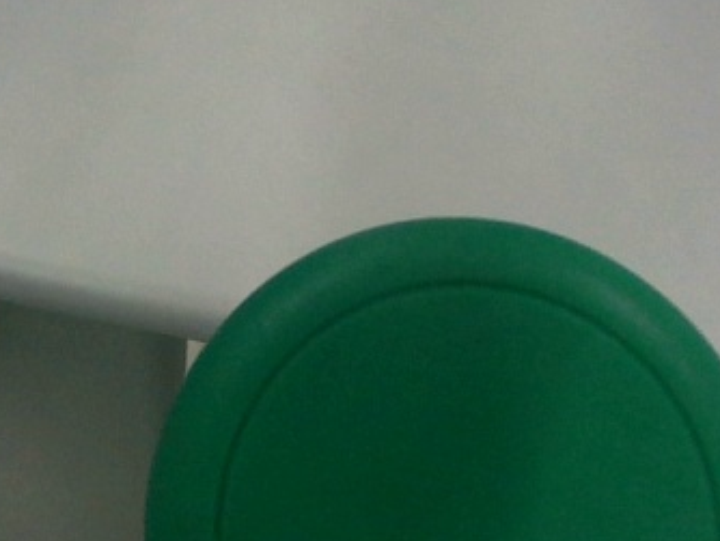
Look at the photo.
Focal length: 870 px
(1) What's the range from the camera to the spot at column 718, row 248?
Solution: ~290 millimeters
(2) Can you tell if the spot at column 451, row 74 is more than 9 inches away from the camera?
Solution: yes
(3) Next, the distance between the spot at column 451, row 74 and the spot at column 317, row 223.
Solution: ~88 millimeters
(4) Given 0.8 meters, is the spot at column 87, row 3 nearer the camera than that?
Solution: yes
